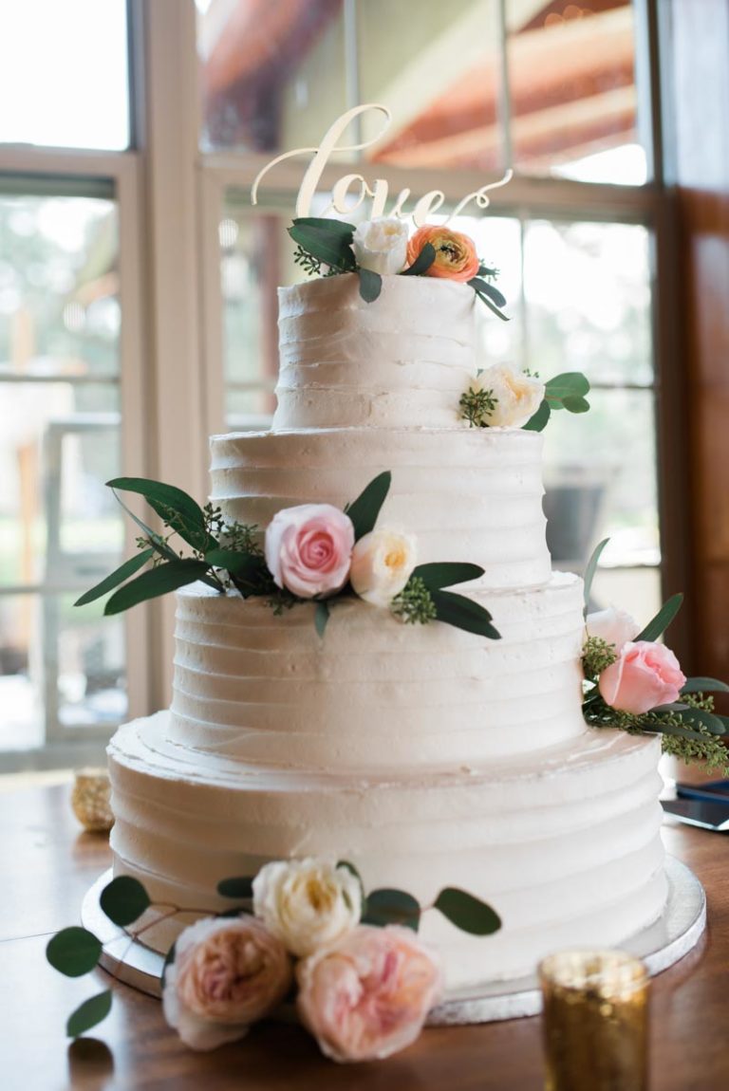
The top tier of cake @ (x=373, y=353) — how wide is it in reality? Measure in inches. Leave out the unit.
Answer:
5.2
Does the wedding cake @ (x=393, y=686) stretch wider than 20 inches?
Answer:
Nope
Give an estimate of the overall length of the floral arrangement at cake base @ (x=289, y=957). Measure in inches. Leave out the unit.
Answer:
9.9
